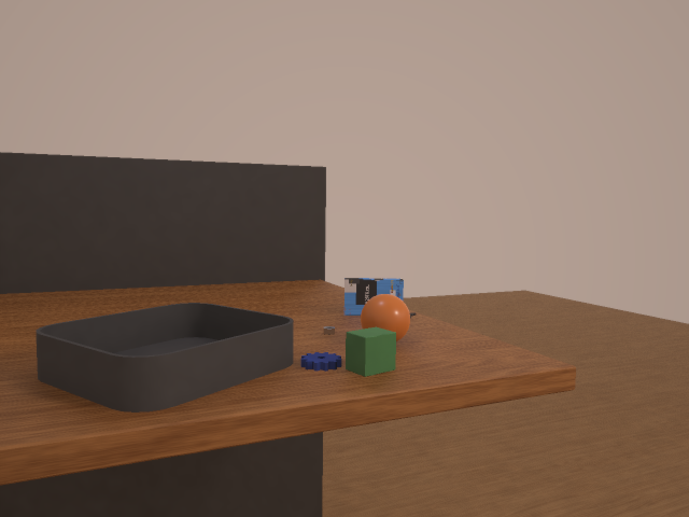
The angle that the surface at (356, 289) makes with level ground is 90°.
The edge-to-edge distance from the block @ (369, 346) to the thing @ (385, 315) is 6.4cm.
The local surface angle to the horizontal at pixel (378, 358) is 90°.
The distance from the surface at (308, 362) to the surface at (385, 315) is 13.7cm.
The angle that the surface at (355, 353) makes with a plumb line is 0°.
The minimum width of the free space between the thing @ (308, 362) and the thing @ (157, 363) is 1.0cm.
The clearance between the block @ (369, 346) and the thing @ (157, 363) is 6.4cm.
